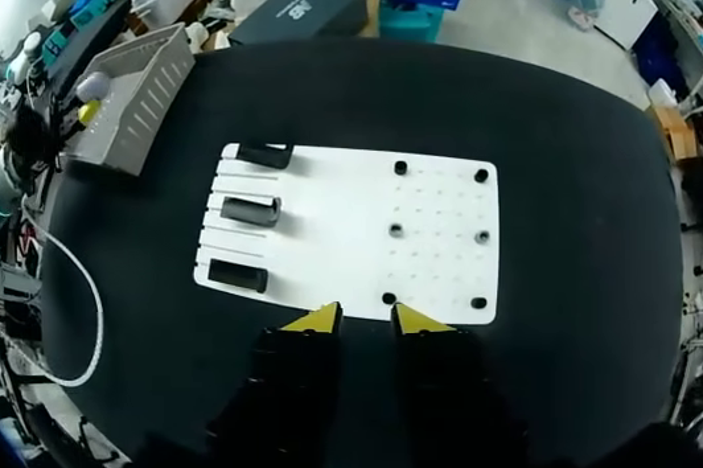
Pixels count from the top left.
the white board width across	158 millimeters
